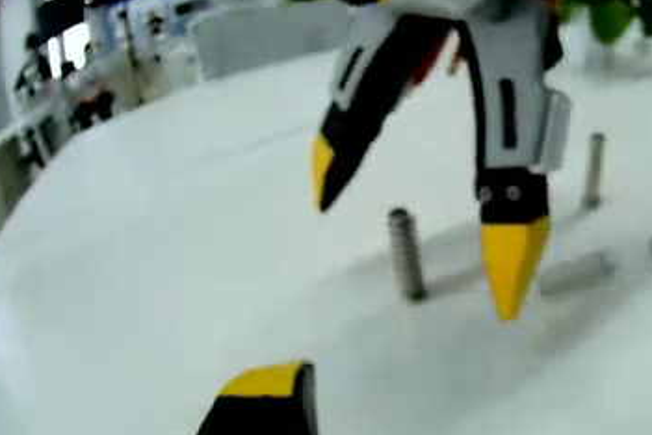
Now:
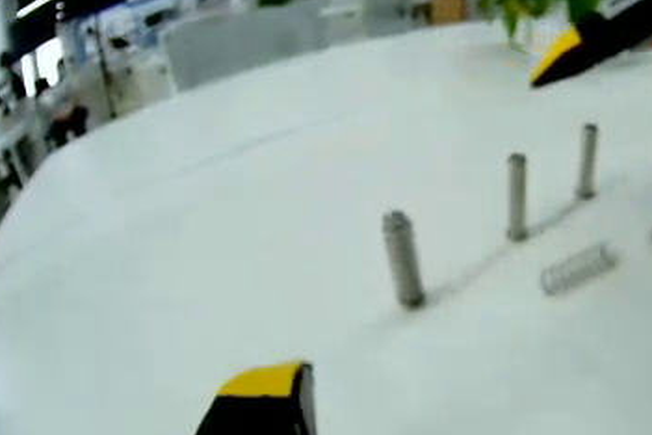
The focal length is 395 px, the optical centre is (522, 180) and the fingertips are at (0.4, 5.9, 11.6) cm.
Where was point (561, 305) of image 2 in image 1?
[560, 308]
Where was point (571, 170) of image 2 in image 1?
[578, 177]
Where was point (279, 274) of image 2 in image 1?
[290, 266]
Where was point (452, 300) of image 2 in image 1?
[453, 296]
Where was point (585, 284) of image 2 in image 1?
[583, 289]
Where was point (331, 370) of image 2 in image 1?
[333, 359]
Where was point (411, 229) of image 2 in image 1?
[415, 226]
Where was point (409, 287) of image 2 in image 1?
[412, 282]
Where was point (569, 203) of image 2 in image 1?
[575, 210]
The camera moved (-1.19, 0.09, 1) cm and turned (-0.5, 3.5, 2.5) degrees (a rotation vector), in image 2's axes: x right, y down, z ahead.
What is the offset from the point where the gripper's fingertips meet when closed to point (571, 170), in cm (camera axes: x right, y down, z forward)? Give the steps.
Same point in image 1: (578, 177)
Lens distortion: too large to triangulate
Estimated depth ≈ 34.4 cm
Right of the camera = (x - centre x) * depth / focal length = (571 - 522) * 34.4 / 395 = 4.3 cm
Down from the camera = (y - centre y) * depth / focal length = (170 - 180) * 34.4 / 395 = -0.9 cm
From the fingertips = (right, down, depth) - fingertips = (4.3, -0.9, 34.4) - (0.4, 5.9, 11.6) = (3.9, -6.8, 22.8) cm
Between the fingers? no
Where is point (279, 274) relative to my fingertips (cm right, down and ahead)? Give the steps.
Same point in image 1: (290, 266)
Lens distortion: too large to triangulate
Estimated depth ≈ 21.7 cm
Right of the camera ≈ -15.8 cm
Down from the camera ≈ 6.1 cm
From the fingertips = (right, down, depth) - fingertips = (-15.8, 6.1, 21.7) - (0.4, 5.9, 11.6) = (-16.2, 0.2, 10.1) cm
Between the fingers? no
